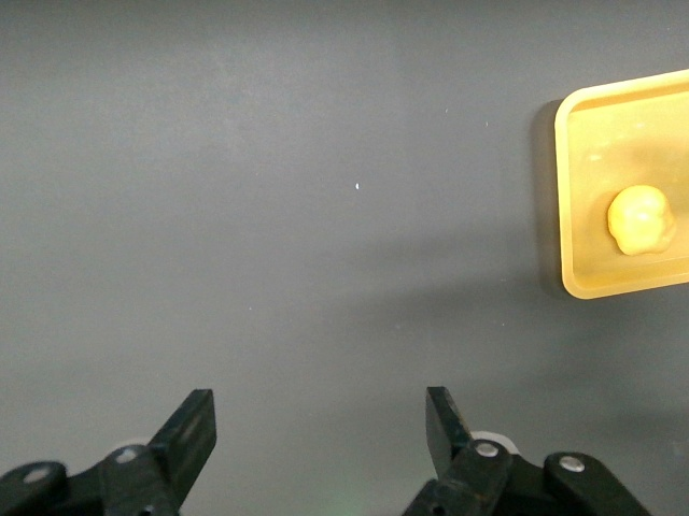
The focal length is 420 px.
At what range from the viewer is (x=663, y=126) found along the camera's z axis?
519 millimetres

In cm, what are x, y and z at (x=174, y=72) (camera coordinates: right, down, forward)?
(-20.6, -22.6, 49.2)

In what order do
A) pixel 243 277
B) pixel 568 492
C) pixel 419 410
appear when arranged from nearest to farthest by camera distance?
pixel 568 492 < pixel 243 277 < pixel 419 410

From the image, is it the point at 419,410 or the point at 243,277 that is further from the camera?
the point at 419,410

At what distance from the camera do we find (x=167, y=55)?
48.7 centimetres

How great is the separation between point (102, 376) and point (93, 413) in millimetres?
64

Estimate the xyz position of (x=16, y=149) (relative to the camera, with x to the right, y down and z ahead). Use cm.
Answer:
(-40.9, -13.9, 51.1)

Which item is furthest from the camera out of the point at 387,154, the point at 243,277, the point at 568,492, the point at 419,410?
the point at 419,410

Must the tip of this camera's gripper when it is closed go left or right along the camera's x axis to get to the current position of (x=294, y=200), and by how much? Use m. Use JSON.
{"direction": "left", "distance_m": 0.058}

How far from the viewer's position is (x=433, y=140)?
20.44 inches

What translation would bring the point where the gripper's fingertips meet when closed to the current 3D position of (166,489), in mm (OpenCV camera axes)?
(-29, -13, -75)

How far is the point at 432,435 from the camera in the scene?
14.4cm

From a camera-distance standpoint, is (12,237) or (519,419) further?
(519,419)

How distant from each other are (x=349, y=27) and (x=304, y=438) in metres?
0.563

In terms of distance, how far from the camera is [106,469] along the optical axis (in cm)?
10.4

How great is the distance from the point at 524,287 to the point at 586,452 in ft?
0.986

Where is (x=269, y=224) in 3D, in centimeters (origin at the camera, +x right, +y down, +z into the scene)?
(-10.1, -5.0, 54.2)

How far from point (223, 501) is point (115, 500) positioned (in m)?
0.673

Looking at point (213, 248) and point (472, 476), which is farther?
point (213, 248)

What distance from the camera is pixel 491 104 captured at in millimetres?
510

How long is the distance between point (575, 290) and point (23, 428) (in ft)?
2.670

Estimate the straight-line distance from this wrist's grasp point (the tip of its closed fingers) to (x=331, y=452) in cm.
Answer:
52.3

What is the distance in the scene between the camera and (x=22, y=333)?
574 mm

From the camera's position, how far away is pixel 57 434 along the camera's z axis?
2.025 feet

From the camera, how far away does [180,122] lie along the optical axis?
50.7 centimetres

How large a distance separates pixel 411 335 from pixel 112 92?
1.612ft

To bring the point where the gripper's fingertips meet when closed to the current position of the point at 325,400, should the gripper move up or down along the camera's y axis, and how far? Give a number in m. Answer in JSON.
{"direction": "down", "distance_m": 0.140}
